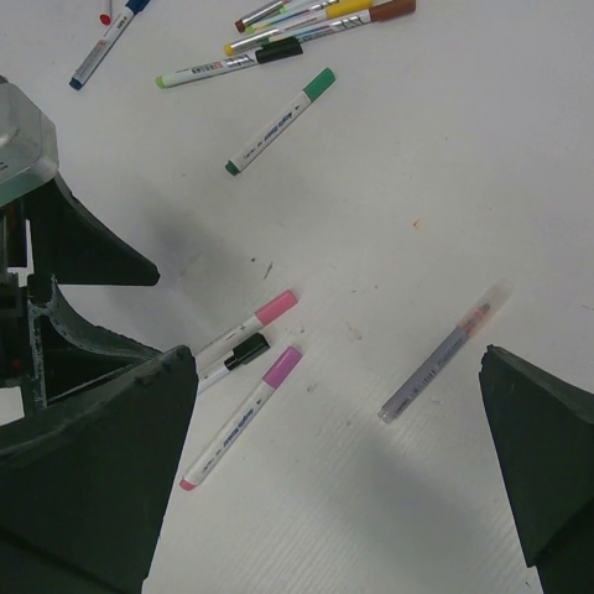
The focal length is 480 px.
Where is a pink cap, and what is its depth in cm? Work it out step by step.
Location: (274, 378)
Opposite edges: (268, 385), (297, 351)
Size in the image = sqrt((297 - 268)^2 + (385 - 351)^2) = 45 px
Physical size ≈ 3.1 cm
Depth = focal length * physical size / size in the image = 480 * 3.1 / 45 = 33.1 cm
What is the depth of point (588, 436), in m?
0.085
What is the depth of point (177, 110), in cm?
44.3
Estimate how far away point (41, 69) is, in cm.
49.8
